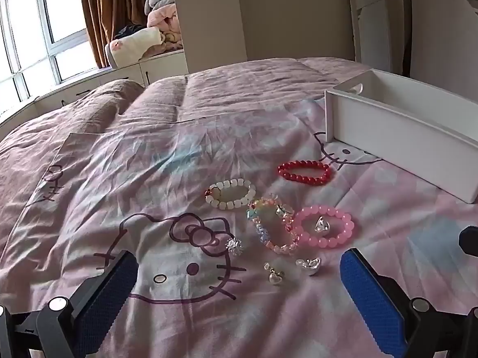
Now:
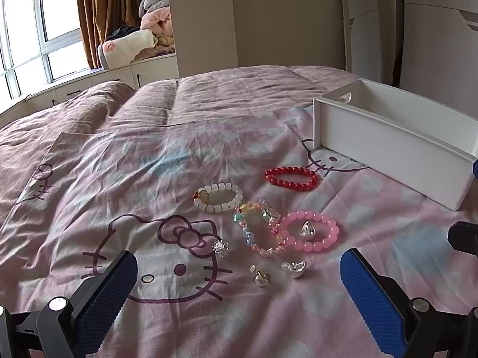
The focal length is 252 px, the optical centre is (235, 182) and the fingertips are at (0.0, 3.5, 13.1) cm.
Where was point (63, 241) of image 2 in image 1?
[74, 243]
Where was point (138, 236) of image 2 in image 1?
[150, 235]
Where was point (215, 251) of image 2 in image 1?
[228, 249]
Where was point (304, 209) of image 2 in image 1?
[318, 203]
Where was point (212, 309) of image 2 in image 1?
[225, 309]
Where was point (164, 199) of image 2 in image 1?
[176, 197]
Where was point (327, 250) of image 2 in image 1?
[342, 245]
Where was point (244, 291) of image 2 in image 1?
[258, 290]
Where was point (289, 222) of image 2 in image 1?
[303, 218]
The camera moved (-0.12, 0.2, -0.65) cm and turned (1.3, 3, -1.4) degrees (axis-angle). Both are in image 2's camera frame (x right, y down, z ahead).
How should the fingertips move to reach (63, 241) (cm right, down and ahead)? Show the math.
Same point in image 1: (74, 243)
Lens distortion: too large to triangulate
Depth ≈ 26.0 cm
Right of the camera ≈ -22.1 cm
Down from the camera ≈ 7.6 cm
From the fingertips = (right, down, depth) − fingertips = (-22.1, 7.6, 26.0) − (0.0, 3.5, 13.1) = (-22.1, 4.1, 12.9) cm
Would closing now pinch that exact spot? no
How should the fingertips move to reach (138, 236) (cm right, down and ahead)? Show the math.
Same point in image 1: (150, 235)
Lens distortion: small
Without the rotation = (150, 235) rotated by (-1.3, -3, 1.4) degrees = (133, 240)
Disparity in x = 133 − 138 = -5 px, too small to triangulate
Depth ≈ 28.5 cm
Right of the camera ≈ -11.8 cm
Down from the camera ≈ 6.6 cm
From the fingertips = (right, down, depth) − fingertips = (-11.8, 6.6, 28.5) − (0.0, 3.5, 13.1) = (-11.8, 3.1, 15.4) cm
Would closing now pinch that exact spot? no
